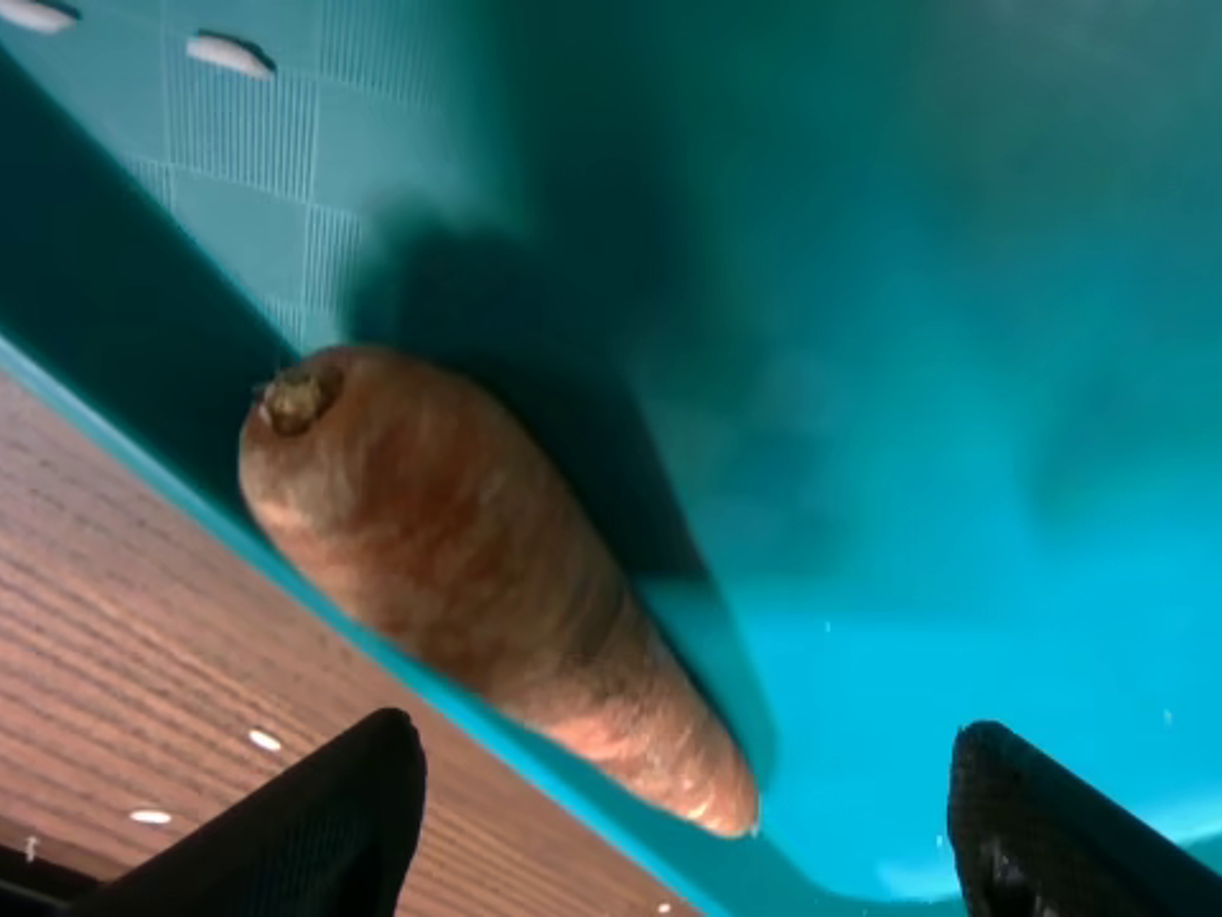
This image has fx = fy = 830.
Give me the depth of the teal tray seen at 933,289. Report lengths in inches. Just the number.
3.6
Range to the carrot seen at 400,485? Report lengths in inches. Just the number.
3.0
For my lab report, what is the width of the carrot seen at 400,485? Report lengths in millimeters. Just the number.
23
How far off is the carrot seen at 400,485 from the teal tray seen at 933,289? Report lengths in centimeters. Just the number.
6.0
